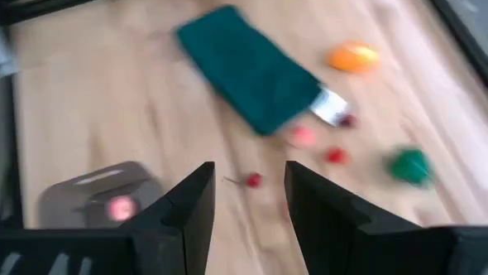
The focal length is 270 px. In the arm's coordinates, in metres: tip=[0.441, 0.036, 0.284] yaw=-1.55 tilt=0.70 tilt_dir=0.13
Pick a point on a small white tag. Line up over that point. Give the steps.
Small white tag: pixel (331, 108)
Spot straight below the gripper: (254, 205)
Error right in the image ≈ 0.122 m
Error up in the image ≈ 0.143 m
Image right, in the arm's axes = (cos(yaw), sin(yaw)) = (cos(-1.55), sin(-1.55)) = (0.021, -1.000)
Image up, in the arm's axes = (-sin(yaw), cos(yaw)) = (1.000, 0.021)
Move = error right * image right + error up * image up = 0.122 * (0.021, -1.000) + 0.143 * (1.000, 0.021) = (0.146, -0.119) m
Target = tip + move = (0.441, 0.036) + (0.146, -0.119) = (0.587, -0.083) m
Distance to move = sqrt(0.146^2 + (-0.119)^2) = 0.188 m
Lined up to begin with (within 0.02 m)? 0.188 >= 0.02, so no
